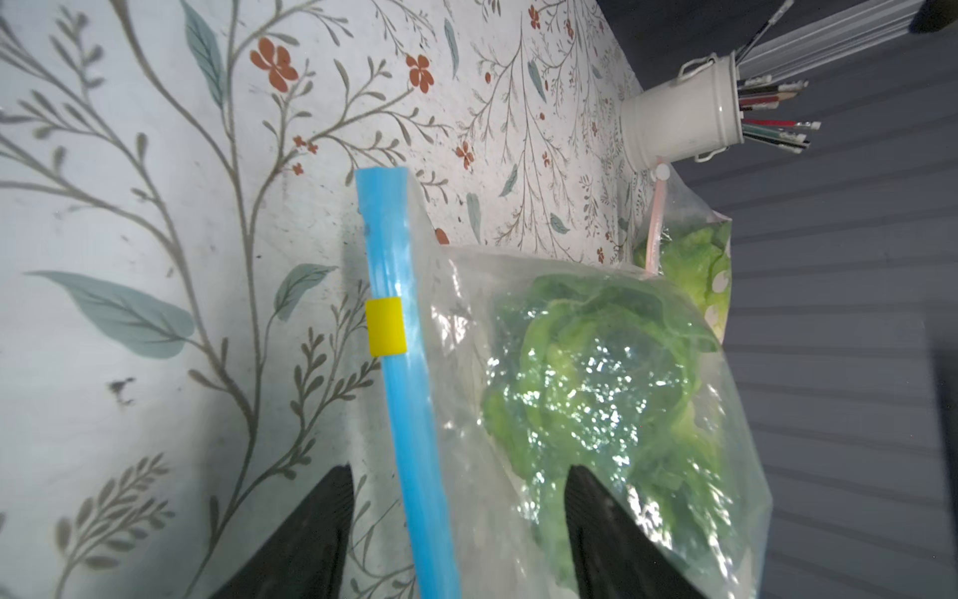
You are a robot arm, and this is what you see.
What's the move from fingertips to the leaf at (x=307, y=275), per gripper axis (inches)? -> 2.3in left, 1.5in up, 2.0in forward
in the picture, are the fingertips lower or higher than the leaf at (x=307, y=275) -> lower
